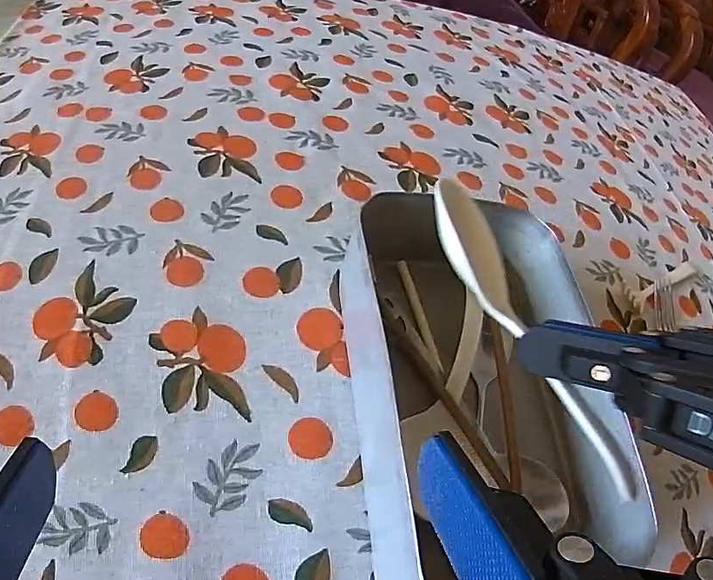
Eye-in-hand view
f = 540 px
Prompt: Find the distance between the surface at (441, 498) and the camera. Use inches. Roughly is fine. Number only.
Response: 4

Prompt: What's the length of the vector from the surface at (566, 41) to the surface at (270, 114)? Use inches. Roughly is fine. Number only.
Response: 35

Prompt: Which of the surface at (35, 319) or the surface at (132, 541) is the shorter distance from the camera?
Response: surface at (132, 541)

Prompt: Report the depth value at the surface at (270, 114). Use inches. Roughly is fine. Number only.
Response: 16

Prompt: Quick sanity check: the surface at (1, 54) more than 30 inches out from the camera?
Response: No.

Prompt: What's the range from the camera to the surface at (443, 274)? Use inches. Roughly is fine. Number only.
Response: 13

